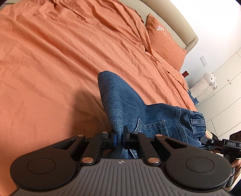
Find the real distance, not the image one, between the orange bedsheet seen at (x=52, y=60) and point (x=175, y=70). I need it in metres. approximately 1.077 metres
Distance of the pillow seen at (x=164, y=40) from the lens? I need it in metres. approximately 0.913 metres
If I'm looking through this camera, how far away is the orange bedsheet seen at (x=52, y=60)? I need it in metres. approximately 0.233 metres
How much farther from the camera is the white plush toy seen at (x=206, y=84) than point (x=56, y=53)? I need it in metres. approximately 1.262 metres
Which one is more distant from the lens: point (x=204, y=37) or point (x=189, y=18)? point (x=204, y=37)
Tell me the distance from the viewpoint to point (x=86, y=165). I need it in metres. approximately 0.056 metres
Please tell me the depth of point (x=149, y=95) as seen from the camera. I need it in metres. approximately 0.435 metres
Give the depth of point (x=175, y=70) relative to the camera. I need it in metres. approximately 1.014 metres
